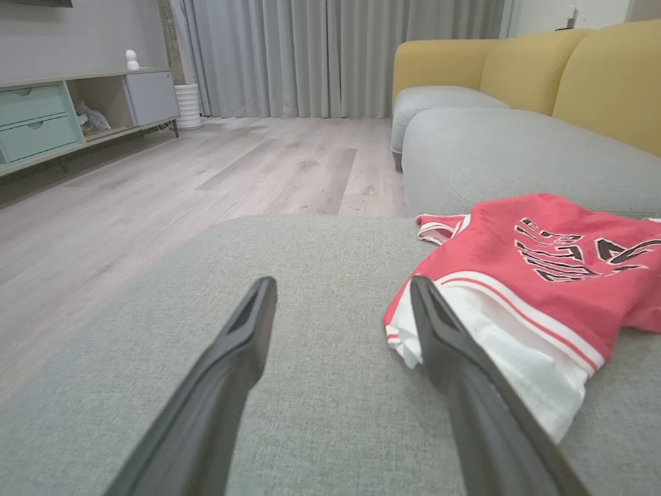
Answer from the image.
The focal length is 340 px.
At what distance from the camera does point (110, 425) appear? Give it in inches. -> 7.7 inches.
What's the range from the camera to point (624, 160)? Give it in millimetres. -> 661 millimetres.
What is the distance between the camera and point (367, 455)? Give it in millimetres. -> 163 millimetres.
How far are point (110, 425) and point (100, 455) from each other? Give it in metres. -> 0.017 metres.
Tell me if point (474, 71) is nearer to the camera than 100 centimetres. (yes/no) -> No.
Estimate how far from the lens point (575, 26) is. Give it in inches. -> 70.6 inches.
